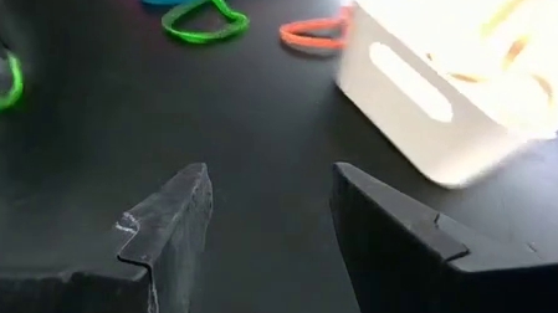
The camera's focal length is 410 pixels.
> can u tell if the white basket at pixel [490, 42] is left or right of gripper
right
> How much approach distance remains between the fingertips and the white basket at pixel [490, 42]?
~236 mm
